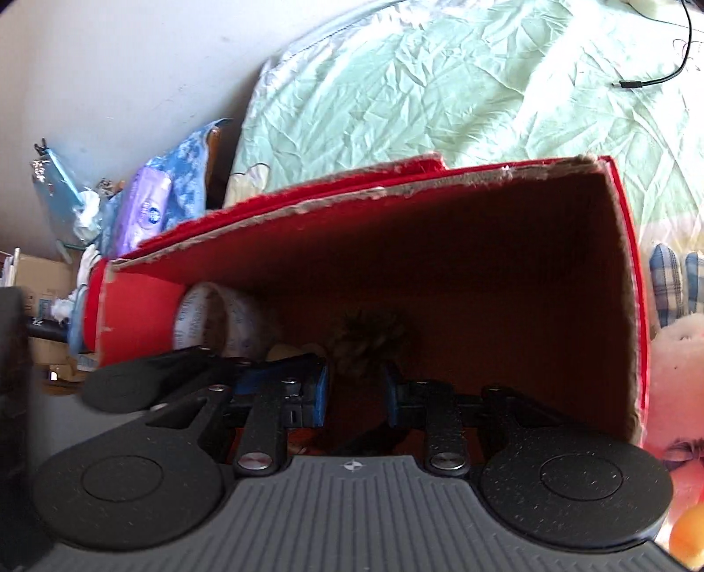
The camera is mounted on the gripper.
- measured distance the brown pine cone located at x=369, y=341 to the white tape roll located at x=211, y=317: 15.7 cm
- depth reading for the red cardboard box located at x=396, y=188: 9.7 cm
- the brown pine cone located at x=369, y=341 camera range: 20.0 cm
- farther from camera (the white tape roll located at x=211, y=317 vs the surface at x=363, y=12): the surface at x=363, y=12
